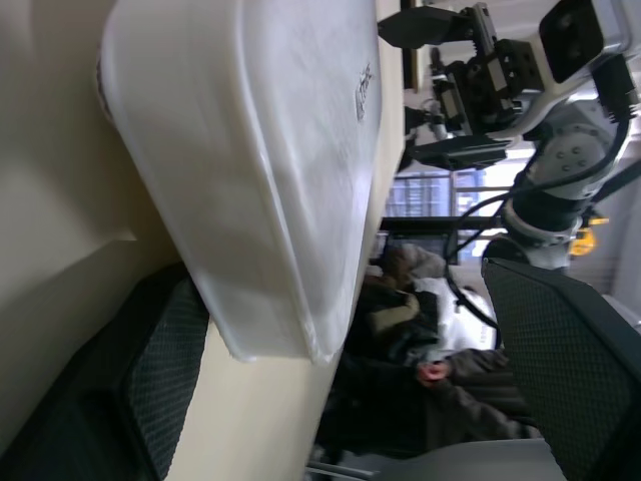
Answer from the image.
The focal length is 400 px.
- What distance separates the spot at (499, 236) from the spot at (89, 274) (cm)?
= 35.0
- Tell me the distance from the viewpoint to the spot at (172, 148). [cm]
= 6.1
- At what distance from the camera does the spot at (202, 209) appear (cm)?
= 6.7
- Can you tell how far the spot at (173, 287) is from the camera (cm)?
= 7.6
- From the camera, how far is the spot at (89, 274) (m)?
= 0.065
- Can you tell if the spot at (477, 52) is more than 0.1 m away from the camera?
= Yes
